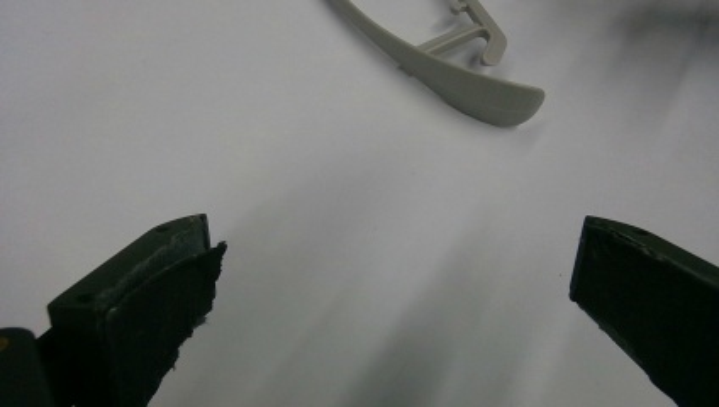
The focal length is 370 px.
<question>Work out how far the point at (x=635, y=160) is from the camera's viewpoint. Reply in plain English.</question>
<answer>Roughly 196 mm.</answer>
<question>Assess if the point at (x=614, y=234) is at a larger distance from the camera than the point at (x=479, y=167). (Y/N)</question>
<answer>N</answer>
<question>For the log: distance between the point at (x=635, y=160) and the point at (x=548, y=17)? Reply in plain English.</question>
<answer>Close to 134 mm.</answer>
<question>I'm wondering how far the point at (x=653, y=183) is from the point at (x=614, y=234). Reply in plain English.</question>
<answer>Approximately 145 mm.</answer>
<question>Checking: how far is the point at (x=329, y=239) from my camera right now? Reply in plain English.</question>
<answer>Around 162 mm.</answer>
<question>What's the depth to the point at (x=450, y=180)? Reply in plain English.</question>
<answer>About 183 mm from the camera.</answer>
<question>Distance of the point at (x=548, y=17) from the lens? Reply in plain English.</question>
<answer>Roughly 268 mm from the viewpoint.</answer>
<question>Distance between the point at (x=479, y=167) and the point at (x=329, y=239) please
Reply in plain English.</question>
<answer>I get 86 mm.</answer>
